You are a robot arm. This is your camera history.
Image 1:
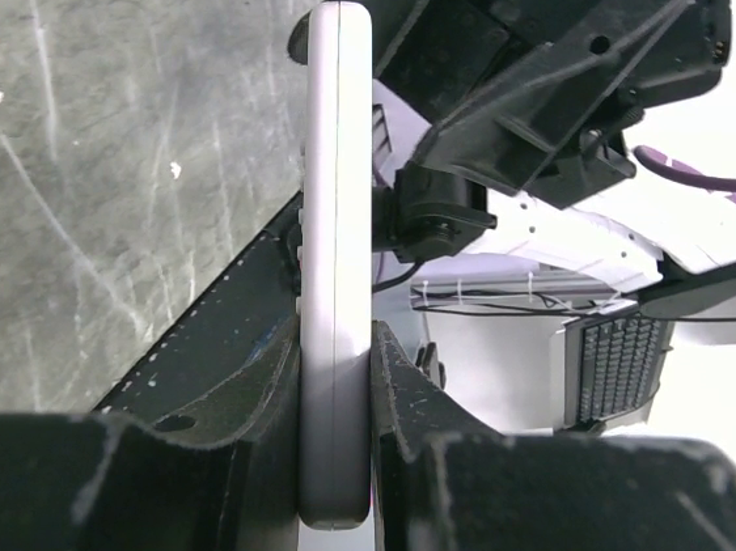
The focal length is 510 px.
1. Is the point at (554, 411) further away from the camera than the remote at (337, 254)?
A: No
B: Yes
B
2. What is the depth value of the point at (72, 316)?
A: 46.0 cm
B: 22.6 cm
B
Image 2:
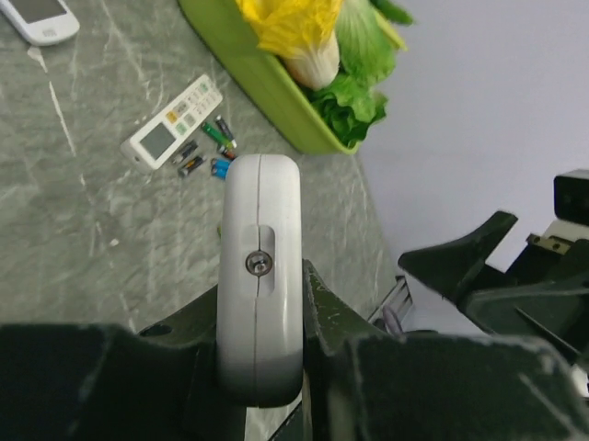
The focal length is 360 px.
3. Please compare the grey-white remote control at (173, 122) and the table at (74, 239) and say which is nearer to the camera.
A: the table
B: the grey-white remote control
A
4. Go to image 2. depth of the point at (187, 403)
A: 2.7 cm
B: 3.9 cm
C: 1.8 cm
B
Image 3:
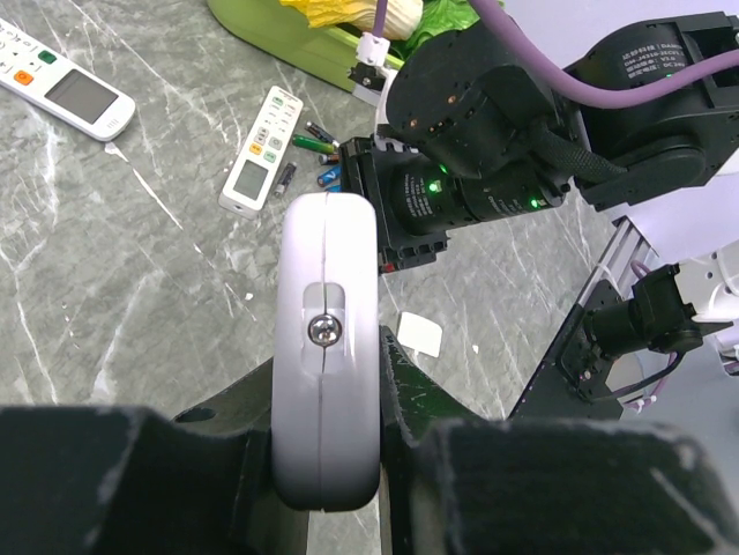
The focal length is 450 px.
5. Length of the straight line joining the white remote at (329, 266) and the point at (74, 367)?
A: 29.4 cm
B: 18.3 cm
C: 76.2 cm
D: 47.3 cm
A
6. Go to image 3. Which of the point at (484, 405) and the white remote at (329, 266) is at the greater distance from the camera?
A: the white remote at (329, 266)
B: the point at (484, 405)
B
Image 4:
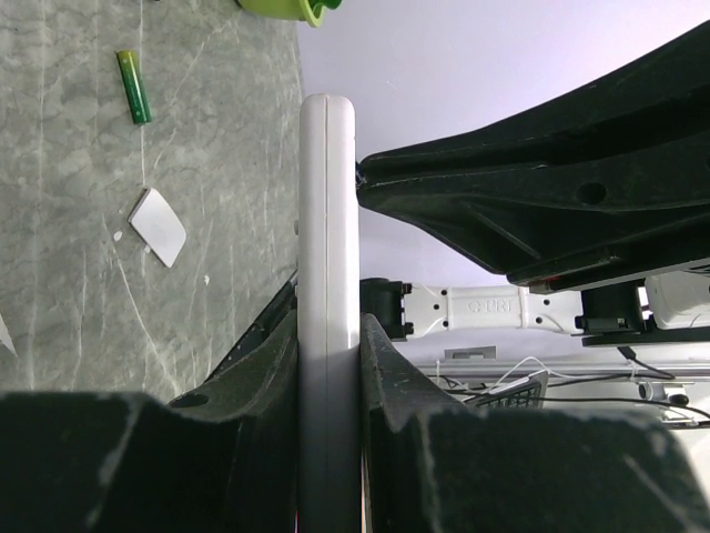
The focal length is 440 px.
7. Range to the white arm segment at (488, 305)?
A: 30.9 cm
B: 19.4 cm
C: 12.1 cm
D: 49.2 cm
D
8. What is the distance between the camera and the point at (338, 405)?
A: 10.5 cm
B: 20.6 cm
A
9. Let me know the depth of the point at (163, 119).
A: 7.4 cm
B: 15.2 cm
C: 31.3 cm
C
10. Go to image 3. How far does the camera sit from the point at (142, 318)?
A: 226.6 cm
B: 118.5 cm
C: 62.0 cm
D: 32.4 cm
D
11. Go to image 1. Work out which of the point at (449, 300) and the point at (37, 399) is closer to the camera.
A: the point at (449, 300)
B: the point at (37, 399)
B
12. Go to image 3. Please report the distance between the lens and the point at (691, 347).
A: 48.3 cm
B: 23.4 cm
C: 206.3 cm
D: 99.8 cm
A
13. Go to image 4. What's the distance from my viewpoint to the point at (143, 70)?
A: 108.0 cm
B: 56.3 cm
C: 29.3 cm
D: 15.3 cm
C
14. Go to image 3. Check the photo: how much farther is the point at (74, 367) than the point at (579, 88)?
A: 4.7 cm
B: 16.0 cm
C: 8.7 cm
C
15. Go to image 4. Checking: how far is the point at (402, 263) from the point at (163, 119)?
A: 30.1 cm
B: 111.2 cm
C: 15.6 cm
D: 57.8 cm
D
